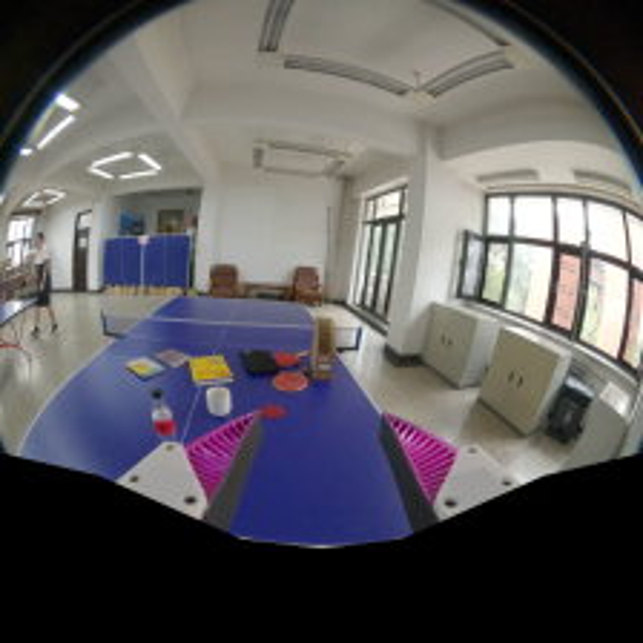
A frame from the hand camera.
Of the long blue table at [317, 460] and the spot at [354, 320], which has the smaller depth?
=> The nearer one is the long blue table at [317, 460].
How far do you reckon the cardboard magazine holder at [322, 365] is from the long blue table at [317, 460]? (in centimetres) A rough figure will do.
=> Around 55 centimetres.
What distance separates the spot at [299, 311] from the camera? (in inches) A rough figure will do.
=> It's roughly 99 inches from the lens.
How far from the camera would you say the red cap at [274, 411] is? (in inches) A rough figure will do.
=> It's 36 inches away.
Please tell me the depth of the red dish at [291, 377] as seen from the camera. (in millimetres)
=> Close to 1173 millimetres.
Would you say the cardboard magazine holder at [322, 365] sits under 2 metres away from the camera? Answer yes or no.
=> Yes.
